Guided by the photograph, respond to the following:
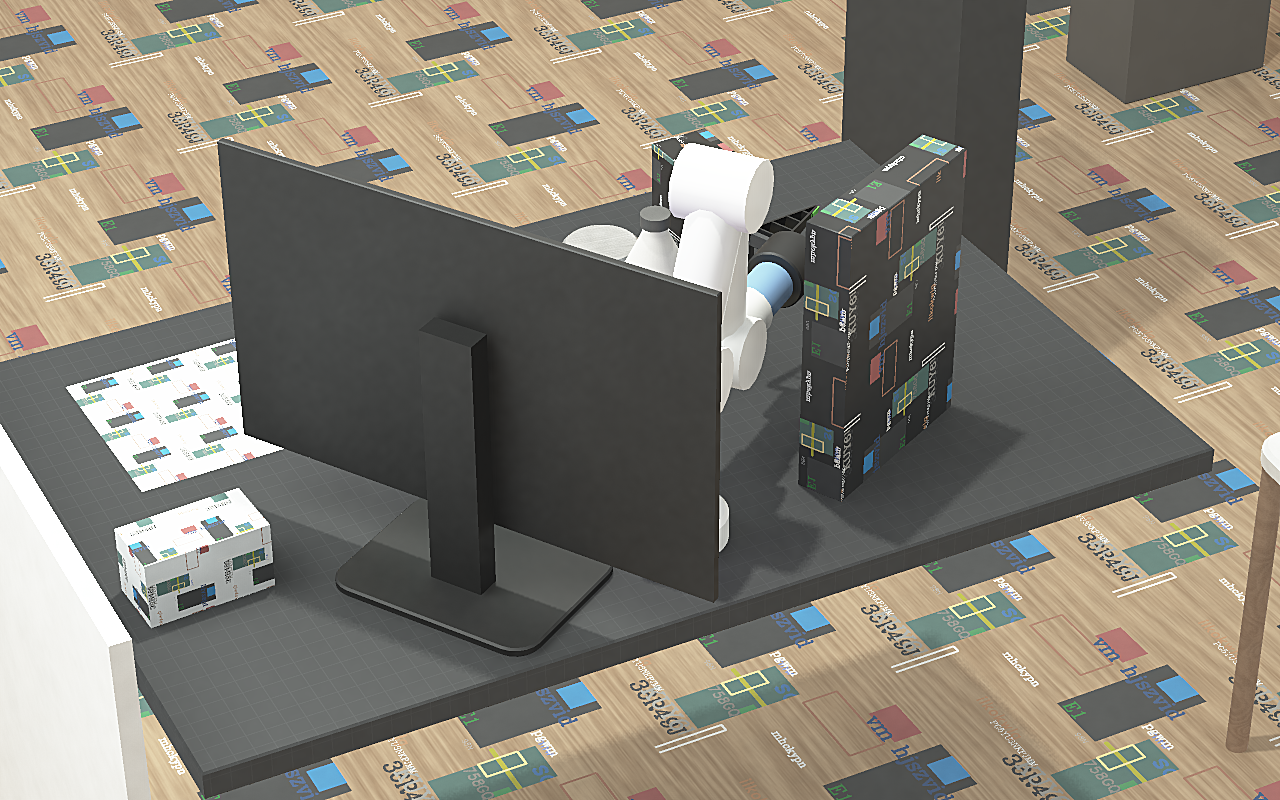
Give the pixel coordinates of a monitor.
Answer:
[477, 397]

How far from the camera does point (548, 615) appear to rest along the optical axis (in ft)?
9.193

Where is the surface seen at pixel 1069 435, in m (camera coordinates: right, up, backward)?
(0.425, -0.035, -3.056)

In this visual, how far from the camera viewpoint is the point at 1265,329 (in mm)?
4698

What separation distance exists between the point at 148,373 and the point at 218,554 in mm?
407

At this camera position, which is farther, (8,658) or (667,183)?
(667,183)

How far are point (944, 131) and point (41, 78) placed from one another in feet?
6.337

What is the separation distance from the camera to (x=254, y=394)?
289.7 centimetres

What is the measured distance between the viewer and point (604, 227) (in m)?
3.325

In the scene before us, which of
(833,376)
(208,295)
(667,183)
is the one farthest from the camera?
(208,295)

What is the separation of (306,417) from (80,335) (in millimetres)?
1904

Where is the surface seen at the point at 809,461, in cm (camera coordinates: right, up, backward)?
(16.3, -5.9, -296.3)

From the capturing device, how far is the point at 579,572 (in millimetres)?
2856

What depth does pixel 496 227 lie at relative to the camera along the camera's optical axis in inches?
103.50

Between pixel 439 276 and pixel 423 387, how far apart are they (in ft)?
0.348

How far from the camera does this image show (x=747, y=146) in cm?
517.6

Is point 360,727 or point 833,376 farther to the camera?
point 833,376

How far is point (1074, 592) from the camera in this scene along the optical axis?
4.154 metres
